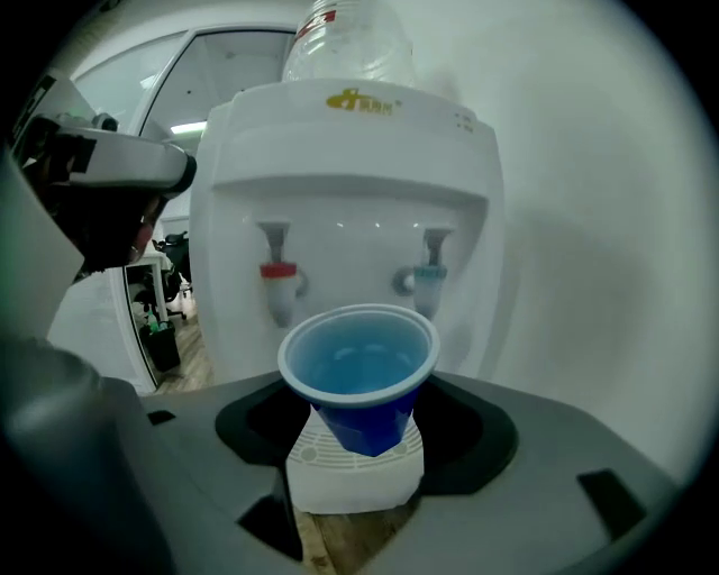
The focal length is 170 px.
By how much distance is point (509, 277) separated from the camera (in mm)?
205

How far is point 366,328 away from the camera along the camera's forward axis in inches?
3.82

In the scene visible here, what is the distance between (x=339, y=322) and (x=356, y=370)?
0.111 ft

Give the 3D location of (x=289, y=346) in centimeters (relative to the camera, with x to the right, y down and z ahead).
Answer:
(-3.4, 2.9, 7.4)

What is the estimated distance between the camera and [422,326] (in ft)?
0.267

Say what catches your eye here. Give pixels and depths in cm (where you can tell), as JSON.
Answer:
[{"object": "blue cup", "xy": [357, 365], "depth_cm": 10.1}, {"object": "blue tap", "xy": [426, 275]}, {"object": "white drip tray", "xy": [353, 462]}, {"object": "red tap", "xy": [278, 275]}]

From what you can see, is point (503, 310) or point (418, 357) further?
point (503, 310)

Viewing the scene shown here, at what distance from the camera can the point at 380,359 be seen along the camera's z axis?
0.098 metres

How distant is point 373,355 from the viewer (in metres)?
0.099

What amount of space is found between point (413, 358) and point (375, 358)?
25mm

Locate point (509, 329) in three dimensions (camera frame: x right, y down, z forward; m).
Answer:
(0.239, 0.071, 0.218)

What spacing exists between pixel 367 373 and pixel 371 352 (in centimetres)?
1.6

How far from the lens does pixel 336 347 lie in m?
0.097

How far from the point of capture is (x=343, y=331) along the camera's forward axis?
0.319ft

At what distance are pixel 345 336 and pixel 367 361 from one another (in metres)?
0.022

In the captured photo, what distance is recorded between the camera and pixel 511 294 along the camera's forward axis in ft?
0.684
